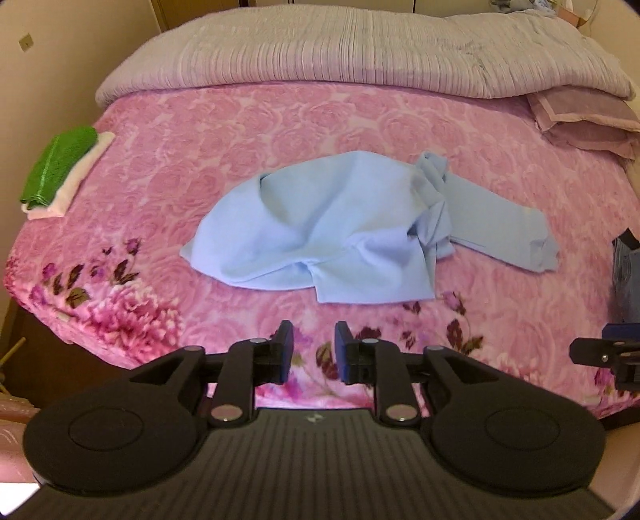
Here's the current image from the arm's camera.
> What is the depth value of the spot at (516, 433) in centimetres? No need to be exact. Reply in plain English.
Close to 5 centimetres.
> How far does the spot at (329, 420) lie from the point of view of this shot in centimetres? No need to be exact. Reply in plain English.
The camera is 6 centimetres from the spot at (329, 420).
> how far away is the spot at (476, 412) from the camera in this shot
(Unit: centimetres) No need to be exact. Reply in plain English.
6 centimetres or so.
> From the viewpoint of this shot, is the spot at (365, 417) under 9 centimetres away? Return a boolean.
True
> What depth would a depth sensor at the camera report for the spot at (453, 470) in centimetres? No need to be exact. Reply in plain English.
Its depth is about 4 centimetres.
